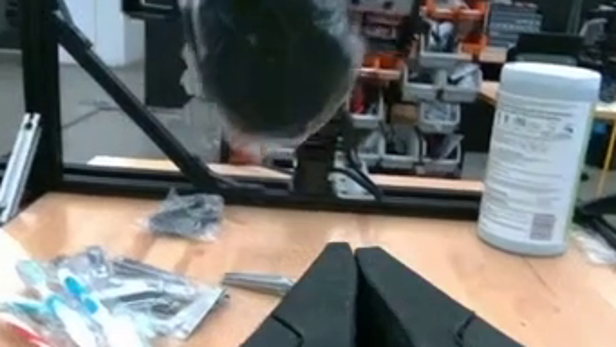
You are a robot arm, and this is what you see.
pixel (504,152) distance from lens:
67 cm
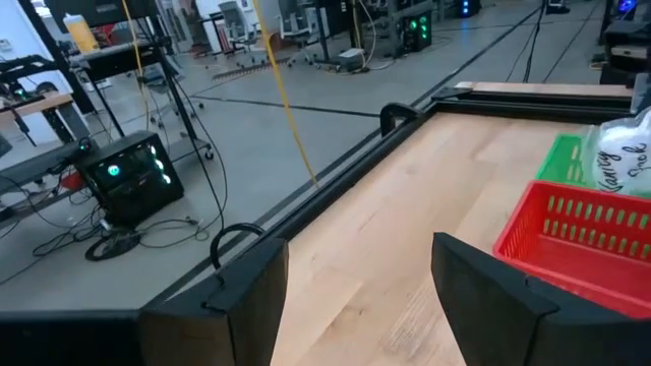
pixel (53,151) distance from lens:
207 cm
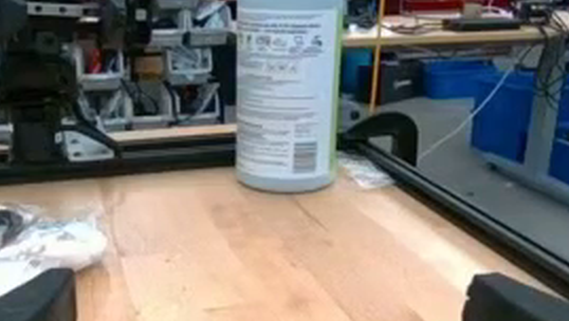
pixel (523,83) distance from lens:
330 cm
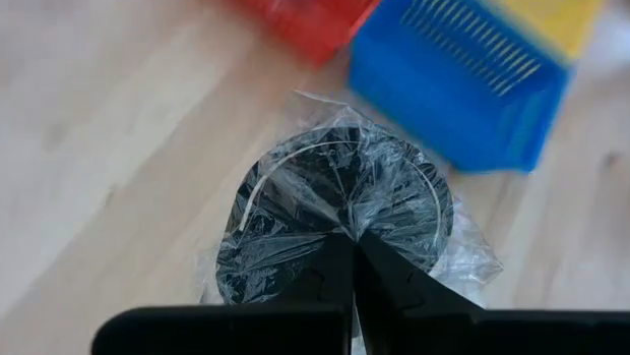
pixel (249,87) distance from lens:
25 cm
